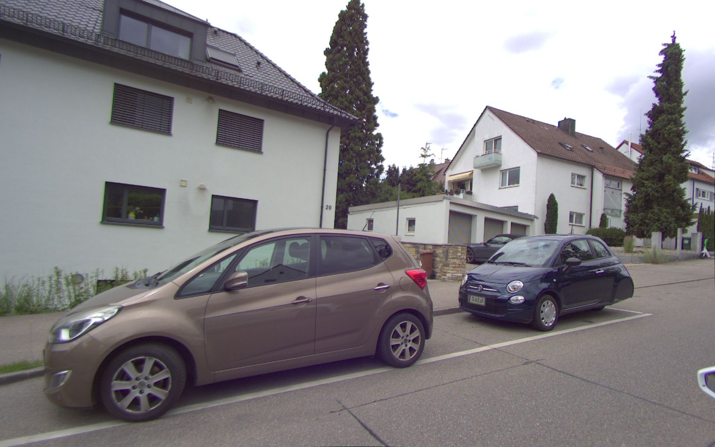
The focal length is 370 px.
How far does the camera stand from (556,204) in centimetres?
2647

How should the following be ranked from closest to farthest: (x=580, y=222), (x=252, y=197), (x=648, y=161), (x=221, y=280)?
(x=221, y=280) → (x=252, y=197) → (x=648, y=161) → (x=580, y=222)

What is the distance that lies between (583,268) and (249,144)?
10.7m

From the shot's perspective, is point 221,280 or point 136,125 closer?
point 221,280

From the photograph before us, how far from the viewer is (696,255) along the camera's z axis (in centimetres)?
1916

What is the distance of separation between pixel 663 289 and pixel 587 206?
20433 mm

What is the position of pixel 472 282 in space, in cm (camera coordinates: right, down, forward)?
(191, 92, 628)

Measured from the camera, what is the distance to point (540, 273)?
5967mm

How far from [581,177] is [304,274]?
30.0 metres

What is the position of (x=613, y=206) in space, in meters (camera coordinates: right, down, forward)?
(19.30, -1.45, 27.99)

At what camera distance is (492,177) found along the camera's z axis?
94.6 feet

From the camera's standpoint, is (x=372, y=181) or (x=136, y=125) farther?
(x=372, y=181)

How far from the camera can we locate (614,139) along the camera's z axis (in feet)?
138

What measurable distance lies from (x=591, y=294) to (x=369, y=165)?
31.3 m

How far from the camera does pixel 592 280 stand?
6.43 metres

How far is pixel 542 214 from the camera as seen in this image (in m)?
25.8

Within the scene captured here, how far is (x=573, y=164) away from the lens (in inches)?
1072

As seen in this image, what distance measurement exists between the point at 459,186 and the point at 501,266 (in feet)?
83.0

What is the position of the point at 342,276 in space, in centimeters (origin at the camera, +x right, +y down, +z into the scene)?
(-20, 52, 397)

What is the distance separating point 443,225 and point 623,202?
50.3 feet

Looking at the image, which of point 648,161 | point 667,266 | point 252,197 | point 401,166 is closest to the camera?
point 252,197

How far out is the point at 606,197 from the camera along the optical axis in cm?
2771
